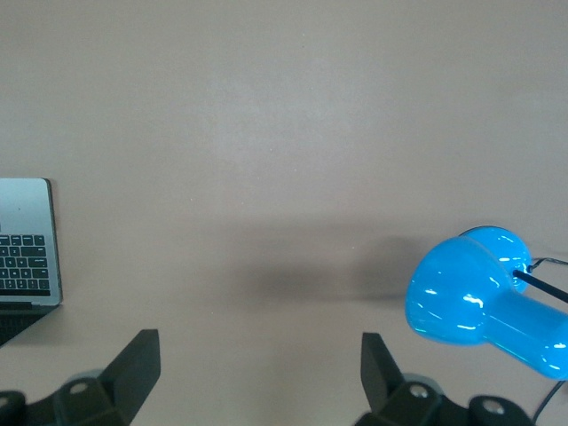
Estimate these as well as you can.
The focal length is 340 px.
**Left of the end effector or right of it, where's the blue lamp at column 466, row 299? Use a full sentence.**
In the photo, the blue lamp at column 466, row 299 is found to the right of the gripper.

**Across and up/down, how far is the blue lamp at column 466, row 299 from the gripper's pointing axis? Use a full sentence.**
The sideways and vertical offset from the gripper's axis to the blue lamp at column 466, row 299 is 0.180 metres to the right and 0.037 metres down.

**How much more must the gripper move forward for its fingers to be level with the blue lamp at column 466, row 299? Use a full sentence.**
Counting only the direction the gripper points, the blue lamp at column 466, row 299 is ahead of the jaw tips by 0.149 metres.

